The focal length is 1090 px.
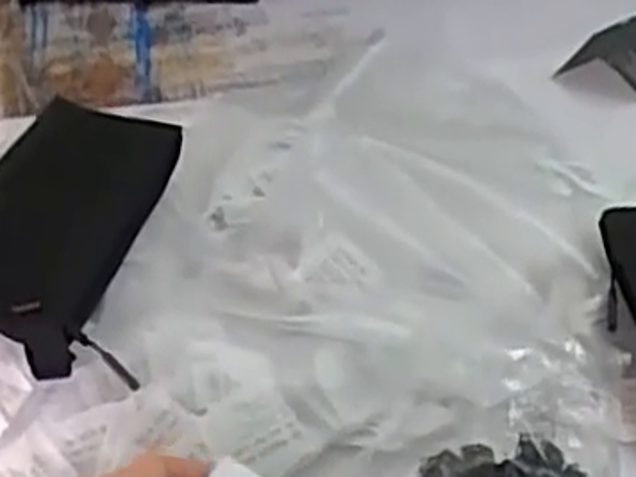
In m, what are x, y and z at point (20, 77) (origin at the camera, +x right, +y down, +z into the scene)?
(-0.256, -0.139, 0.943)

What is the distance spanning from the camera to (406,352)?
0.561m

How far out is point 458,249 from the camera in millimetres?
625

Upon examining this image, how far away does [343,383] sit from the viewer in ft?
1.819

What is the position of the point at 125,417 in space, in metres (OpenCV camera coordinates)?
(-0.092, 0.085, 0.529)

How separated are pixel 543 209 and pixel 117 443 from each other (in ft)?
0.954

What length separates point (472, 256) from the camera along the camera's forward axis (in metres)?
0.627

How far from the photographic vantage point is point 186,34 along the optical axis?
100.7 centimetres

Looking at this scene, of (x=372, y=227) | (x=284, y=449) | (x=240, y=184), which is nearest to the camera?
(x=284, y=449)

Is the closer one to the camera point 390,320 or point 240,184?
point 390,320

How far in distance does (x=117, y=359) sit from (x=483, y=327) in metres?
0.189

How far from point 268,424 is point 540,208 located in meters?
0.231

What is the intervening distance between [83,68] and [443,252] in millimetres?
483

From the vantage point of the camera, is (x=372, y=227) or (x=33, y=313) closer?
(x=33, y=313)

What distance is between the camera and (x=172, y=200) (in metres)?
0.658

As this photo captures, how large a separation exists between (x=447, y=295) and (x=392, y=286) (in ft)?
0.102

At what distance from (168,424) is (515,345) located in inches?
7.27

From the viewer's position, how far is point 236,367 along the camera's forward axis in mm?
533

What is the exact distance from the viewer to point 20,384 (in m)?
0.546

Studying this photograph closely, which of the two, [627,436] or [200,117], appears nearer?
[627,436]

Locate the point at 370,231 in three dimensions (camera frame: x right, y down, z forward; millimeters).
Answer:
(29, -4, 601)

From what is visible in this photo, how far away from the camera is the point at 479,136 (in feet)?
2.397

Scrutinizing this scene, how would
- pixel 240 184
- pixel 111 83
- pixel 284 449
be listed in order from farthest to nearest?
1. pixel 111 83
2. pixel 240 184
3. pixel 284 449
